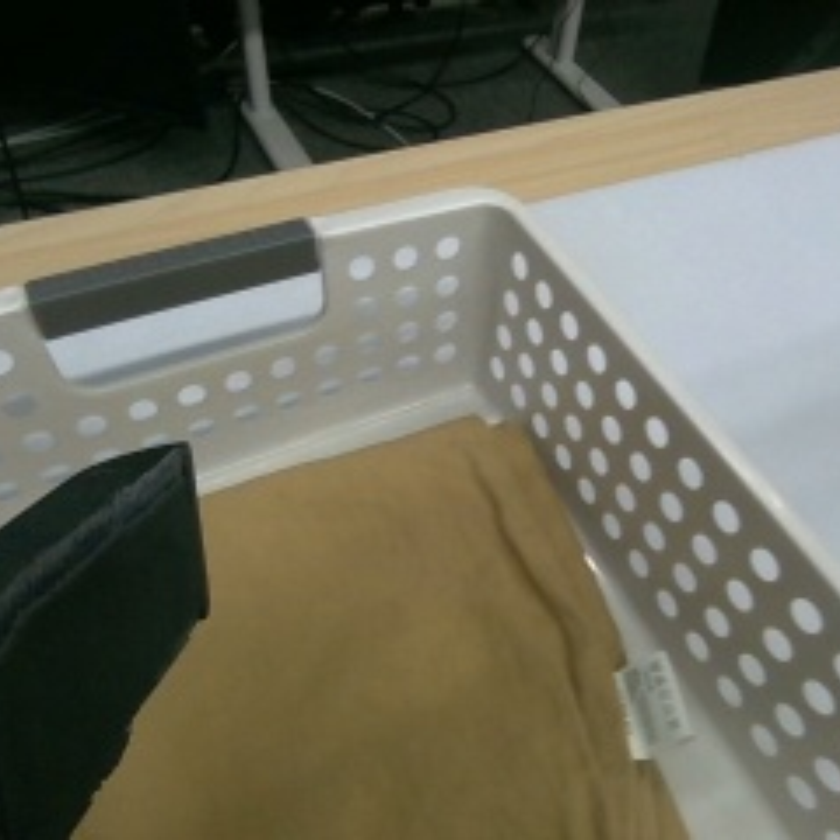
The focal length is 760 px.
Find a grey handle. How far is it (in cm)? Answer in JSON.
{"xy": [134, 288], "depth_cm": 20.6}
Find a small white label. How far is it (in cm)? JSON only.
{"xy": [659, 726], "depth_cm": 19.8}
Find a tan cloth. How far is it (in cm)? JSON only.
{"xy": [379, 705], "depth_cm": 20.4}
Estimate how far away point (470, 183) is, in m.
0.436
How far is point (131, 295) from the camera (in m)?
0.206
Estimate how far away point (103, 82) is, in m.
1.329
